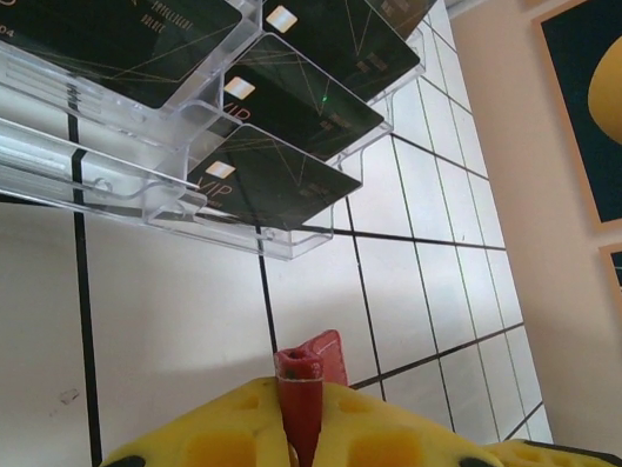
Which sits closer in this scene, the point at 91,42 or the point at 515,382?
the point at 91,42

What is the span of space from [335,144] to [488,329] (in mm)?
360

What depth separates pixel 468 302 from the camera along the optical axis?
0.484m

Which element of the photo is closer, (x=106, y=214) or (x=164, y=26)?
(x=164, y=26)

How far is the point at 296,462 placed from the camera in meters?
0.072

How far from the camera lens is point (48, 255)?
16.1 centimetres

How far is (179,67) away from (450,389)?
0.344m

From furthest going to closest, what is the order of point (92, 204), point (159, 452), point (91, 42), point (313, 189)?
point (313, 189) → point (92, 204) → point (91, 42) → point (159, 452)

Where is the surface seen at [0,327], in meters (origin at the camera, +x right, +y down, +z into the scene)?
(-0.100, 0.030, 0.143)

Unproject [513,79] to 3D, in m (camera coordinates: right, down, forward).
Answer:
(0.305, -0.233, 0.717)

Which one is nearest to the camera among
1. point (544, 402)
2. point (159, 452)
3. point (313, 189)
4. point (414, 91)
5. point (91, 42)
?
point (159, 452)

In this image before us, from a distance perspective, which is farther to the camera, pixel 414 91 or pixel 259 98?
pixel 414 91

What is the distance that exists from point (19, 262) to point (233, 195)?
9.7cm

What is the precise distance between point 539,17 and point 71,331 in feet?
2.554

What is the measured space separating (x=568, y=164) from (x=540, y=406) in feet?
1.082

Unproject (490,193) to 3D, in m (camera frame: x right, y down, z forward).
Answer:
(0.249, -0.056, 0.659)

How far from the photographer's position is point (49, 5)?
5.36 inches

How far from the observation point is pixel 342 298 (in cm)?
30.3

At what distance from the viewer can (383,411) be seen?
79 millimetres

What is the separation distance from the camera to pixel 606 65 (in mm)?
654

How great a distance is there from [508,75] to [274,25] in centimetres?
63.8

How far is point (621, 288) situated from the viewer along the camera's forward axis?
61.7cm

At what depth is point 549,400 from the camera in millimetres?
647
